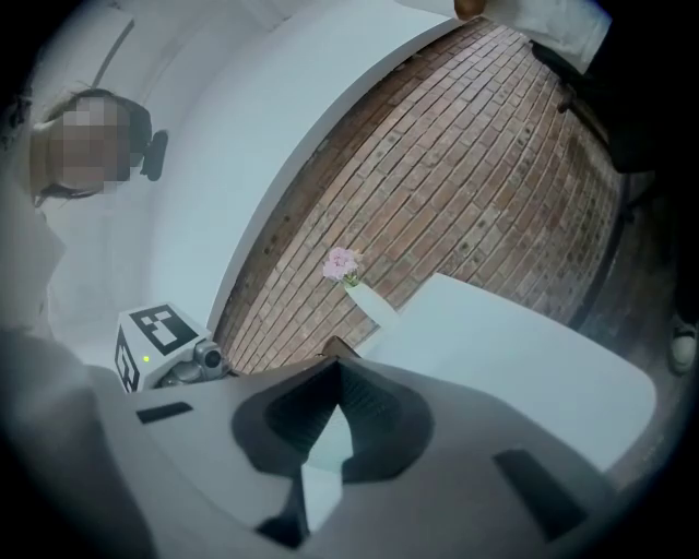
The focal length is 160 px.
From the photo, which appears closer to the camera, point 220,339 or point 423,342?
point 423,342

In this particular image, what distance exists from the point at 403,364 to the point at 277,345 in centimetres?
72.2

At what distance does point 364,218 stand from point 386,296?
0.971 ft

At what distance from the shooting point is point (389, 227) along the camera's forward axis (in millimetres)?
557

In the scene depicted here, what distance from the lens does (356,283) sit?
50.9 cm

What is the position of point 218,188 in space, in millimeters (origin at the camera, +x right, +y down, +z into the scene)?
(-601, -438, 624)

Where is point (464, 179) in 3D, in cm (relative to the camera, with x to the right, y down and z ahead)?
(42.2, -34.7, 44.7)

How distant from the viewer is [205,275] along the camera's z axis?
2.363ft

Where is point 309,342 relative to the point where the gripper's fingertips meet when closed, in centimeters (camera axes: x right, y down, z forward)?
(-14.9, 23.9, 61.7)

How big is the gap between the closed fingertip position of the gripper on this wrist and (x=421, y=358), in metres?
0.195

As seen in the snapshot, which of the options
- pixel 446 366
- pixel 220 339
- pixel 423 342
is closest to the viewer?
pixel 446 366

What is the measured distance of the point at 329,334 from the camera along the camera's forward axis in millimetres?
685

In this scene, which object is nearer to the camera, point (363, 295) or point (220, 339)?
point (363, 295)

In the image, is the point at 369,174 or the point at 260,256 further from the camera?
the point at 260,256

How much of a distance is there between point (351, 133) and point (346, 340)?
858 mm

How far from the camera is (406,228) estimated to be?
53.8 cm

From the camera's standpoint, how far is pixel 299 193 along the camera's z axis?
650 millimetres

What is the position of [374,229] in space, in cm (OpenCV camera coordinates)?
(11.0, -17.8, 57.5)

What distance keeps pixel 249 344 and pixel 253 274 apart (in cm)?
43.7

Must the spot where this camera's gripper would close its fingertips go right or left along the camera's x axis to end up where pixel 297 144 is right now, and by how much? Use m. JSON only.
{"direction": "left", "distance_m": 0.158}

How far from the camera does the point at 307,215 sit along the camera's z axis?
2.140ft

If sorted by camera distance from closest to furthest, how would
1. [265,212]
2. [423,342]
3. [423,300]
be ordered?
[423,342], [423,300], [265,212]

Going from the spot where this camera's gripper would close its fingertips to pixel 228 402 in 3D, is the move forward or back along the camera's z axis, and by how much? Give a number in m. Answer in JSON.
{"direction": "back", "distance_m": 0.059}

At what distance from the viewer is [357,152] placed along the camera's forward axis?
0.552 meters

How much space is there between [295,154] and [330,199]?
0.217 meters

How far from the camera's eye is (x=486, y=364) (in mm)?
121

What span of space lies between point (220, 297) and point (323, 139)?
90.3cm
